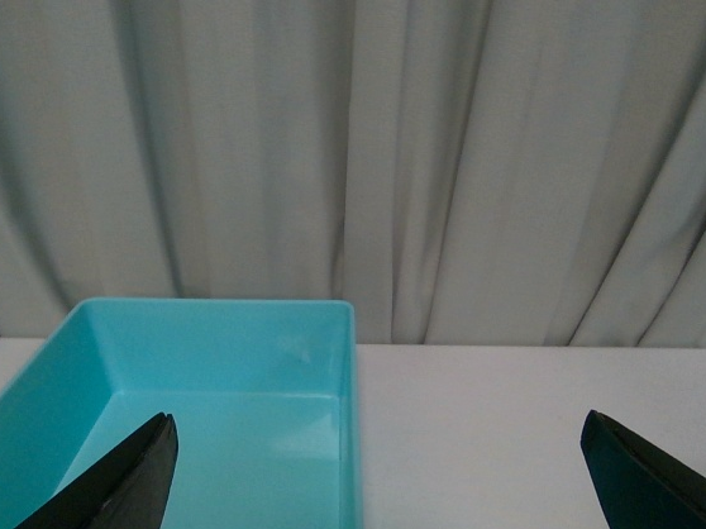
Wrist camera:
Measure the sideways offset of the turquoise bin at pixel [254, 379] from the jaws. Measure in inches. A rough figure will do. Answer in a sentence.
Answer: The TCP must translate sideways to align with the turquoise bin at pixel [254, 379], by 3 in to the left.
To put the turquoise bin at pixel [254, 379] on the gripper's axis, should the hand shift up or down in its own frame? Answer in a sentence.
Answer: To aim directly at the turquoise bin at pixel [254, 379], the end effector must shift, in its own frame, down.
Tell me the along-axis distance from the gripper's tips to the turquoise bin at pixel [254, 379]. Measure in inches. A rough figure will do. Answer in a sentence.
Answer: Counting only the direction the gripper points, the turquoise bin at pixel [254, 379] is ahead of the jaw tips by 12 in.
